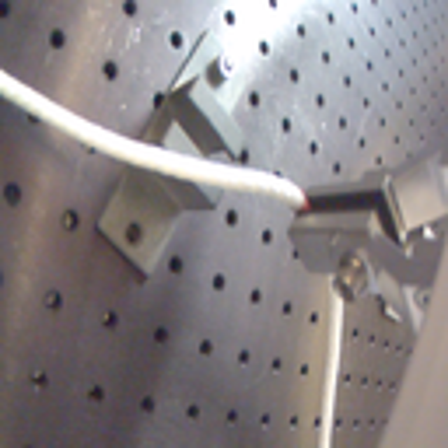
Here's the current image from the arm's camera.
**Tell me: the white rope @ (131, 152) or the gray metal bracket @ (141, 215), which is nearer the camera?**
the white rope

